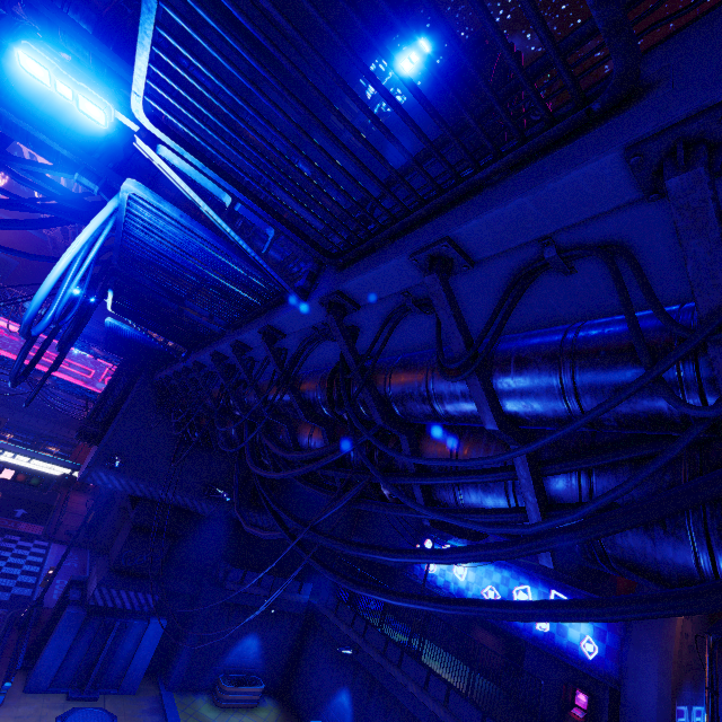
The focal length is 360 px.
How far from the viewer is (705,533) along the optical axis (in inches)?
98.2

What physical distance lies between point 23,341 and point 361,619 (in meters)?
32.8

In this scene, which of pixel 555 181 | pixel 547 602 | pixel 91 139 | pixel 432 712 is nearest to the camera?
pixel 555 181

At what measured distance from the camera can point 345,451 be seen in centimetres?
538

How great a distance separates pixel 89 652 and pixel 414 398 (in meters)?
19.5

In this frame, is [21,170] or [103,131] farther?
[21,170]

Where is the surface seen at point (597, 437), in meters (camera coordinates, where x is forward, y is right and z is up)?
(3.18, 2.08, -0.67)

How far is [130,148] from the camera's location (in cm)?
731

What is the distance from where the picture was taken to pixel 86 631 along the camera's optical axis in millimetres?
14750

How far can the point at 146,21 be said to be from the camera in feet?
7.53

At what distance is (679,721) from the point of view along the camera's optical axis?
46.6ft

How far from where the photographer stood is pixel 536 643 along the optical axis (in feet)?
56.4

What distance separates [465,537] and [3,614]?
988 inches

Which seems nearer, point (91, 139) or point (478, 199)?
point (478, 199)

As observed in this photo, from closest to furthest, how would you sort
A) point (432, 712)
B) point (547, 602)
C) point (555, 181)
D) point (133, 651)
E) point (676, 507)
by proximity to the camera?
point (555, 181), point (676, 507), point (547, 602), point (432, 712), point (133, 651)

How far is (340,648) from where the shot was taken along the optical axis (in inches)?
647

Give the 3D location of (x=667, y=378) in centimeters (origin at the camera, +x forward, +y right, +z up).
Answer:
(216, 183, -10)

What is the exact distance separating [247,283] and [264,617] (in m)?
20.4

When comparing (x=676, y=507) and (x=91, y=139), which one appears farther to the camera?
(x=91, y=139)

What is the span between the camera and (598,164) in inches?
74.6

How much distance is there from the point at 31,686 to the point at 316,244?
2040cm

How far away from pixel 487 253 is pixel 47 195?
28.6 ft

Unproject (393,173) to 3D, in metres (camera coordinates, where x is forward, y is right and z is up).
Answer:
(2.73, 0.24, 1.42)
